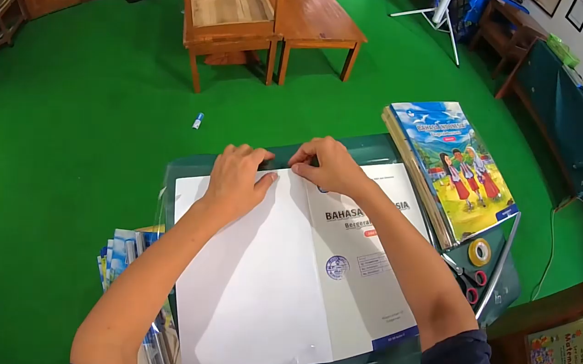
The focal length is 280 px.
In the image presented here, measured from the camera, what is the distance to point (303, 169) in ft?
1.38

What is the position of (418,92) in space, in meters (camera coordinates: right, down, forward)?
(0.874, -0.582, 1.705)

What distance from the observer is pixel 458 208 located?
16.76 inches

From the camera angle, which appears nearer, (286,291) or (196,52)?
(286,291)

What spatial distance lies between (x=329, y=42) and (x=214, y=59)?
0.66 metres

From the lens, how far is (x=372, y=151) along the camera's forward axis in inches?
19.86

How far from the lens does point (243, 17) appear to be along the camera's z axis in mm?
1262

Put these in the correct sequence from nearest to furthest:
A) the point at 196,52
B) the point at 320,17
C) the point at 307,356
the point at 307,356 → the point at 196,52 → the point at 320,17

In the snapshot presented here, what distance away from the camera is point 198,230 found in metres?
0.31

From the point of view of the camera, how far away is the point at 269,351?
12.56 inches

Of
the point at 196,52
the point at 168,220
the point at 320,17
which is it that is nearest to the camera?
the point at 168,220

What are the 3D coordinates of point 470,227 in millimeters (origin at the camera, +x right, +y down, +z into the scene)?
(308, 85, 410)

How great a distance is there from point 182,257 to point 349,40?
1429 mm

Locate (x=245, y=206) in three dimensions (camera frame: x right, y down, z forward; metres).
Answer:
(-0.059, 0.032, 0.362)

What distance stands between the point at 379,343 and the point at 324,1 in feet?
5.95

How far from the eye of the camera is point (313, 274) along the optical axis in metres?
0.38

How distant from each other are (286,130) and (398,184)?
1.03 metres

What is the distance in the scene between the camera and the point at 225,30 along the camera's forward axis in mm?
1133

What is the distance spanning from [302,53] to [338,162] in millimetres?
1571

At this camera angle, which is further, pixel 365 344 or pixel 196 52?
pixel 196 52

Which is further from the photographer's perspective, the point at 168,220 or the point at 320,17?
the point at 320,17

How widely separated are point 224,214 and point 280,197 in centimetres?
11.0

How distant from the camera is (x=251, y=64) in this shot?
5.219 ft
